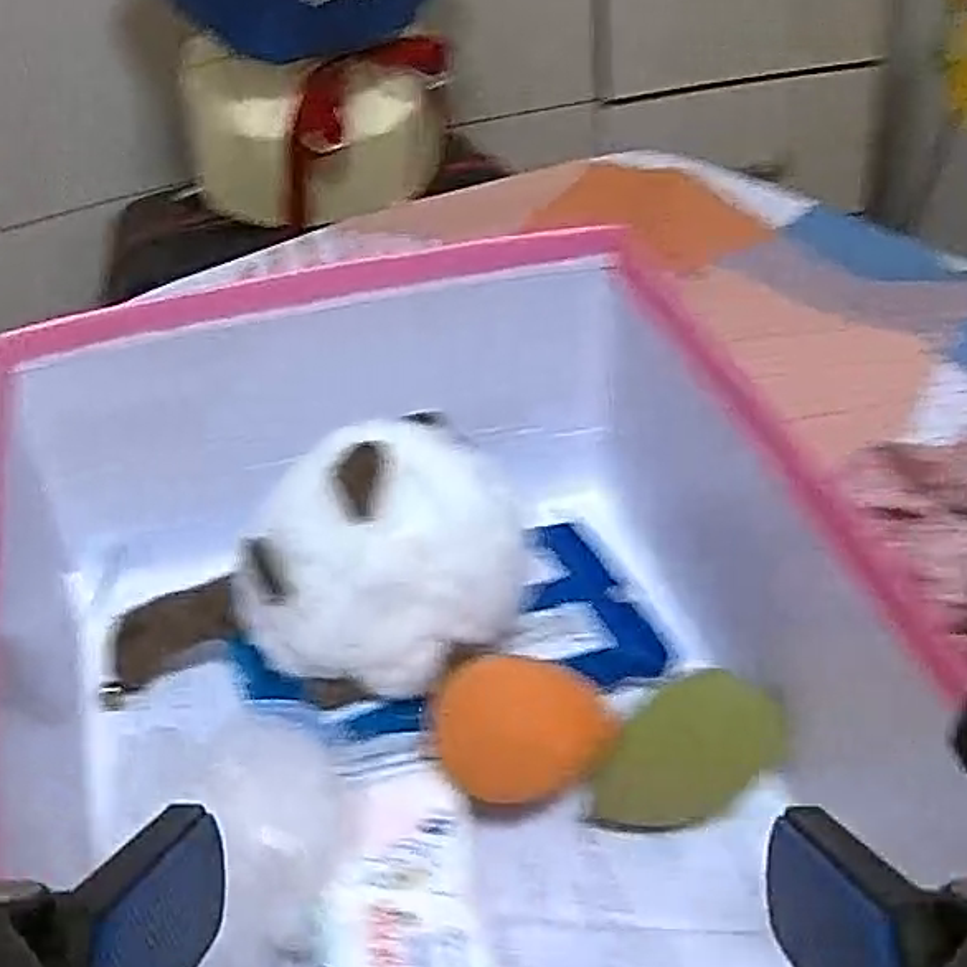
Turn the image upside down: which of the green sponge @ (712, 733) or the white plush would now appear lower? The white plush.
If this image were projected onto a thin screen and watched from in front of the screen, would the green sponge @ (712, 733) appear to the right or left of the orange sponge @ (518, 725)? Right.
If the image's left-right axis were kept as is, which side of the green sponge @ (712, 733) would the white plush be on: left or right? Left.
